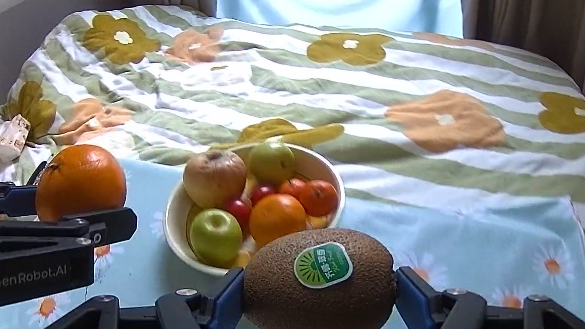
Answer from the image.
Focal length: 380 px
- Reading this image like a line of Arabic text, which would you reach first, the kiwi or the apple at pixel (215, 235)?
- The kiwi.
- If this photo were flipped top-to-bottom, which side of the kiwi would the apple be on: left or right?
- Left.
